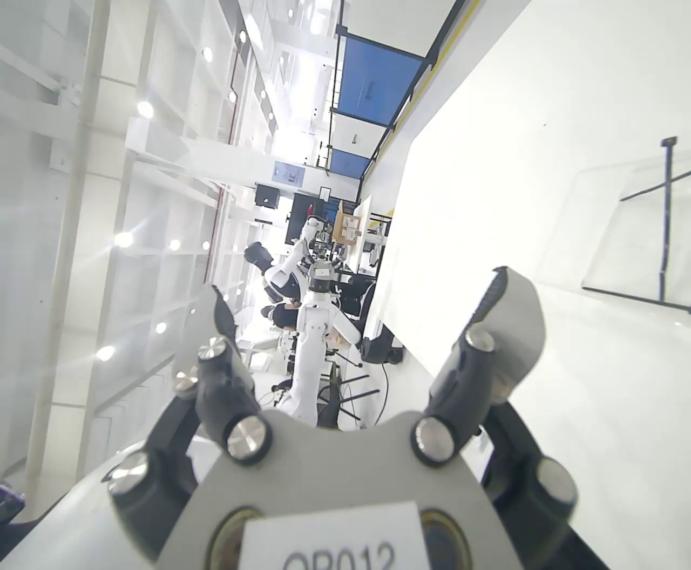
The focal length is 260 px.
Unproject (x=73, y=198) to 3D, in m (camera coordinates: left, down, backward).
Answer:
(3.374, -0.900, -2.903)

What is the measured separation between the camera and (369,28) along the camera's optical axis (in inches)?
92.79

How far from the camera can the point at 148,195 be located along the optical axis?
385.0cm

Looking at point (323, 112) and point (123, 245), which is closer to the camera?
point (123, 245)

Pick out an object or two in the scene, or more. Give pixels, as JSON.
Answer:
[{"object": "zip ties", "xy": [666, 216]}]

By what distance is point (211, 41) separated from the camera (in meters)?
4.167

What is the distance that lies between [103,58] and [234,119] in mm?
2514

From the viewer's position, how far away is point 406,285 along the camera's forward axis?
23.44 inches

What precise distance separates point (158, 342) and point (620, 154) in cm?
623.5

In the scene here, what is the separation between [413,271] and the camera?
57.0 cm

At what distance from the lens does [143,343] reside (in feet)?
14.291

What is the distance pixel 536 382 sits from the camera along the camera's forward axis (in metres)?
0.230

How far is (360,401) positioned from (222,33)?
6562mm

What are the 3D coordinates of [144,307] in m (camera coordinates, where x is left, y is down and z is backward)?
(3.602, 0.619, -4.197)

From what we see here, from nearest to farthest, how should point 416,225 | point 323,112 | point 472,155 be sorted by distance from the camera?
point 472,155 < point 416,225 < point 323,112

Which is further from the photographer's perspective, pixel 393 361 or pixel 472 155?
pixel 393 361

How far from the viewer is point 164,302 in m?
4.725

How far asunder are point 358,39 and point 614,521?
11.405ft
